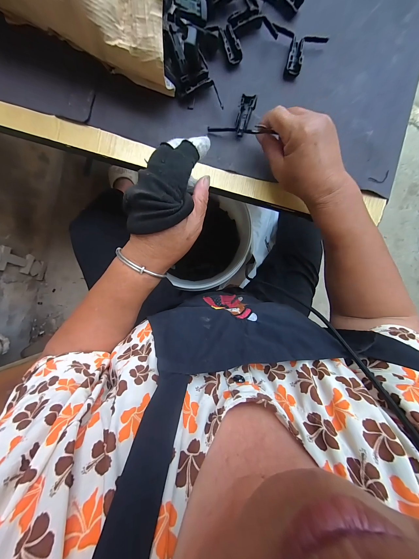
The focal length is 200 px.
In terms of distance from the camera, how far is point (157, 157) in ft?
0.659

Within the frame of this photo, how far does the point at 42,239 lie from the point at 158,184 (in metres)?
0.763

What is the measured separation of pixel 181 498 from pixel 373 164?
0.428 metres

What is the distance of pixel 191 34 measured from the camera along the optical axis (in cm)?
22.9

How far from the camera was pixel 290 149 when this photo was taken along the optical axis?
228mm

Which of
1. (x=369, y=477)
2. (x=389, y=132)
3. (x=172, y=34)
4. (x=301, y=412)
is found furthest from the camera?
(x=389, y=132)

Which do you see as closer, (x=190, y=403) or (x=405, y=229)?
(x=190, y=403)

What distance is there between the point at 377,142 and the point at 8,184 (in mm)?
833

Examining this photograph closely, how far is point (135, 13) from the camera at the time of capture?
0.199 meters

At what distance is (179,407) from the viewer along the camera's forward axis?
166 mm

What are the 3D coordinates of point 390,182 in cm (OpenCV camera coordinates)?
(26.8, -14.3, 30.0)

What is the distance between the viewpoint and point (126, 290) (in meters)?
0.229

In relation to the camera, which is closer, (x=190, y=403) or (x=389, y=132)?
(x=190, y=403)

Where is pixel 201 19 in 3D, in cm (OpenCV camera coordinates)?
(-1.0, -33.9, 26.5)

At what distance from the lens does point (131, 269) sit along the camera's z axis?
0.224 m

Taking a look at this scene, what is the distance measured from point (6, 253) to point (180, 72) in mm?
663

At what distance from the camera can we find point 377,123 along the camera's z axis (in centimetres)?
28.8

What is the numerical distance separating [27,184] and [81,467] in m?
0.780

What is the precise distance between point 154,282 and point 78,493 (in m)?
0.174

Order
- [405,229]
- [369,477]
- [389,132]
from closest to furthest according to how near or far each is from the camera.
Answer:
[369,477] → [389,132] → [405,229]

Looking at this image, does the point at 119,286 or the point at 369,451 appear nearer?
the point at 369,451

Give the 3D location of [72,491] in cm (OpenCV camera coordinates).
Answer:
(-8.5, 13.1, 12.5)

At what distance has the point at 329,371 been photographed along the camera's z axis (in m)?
0.206
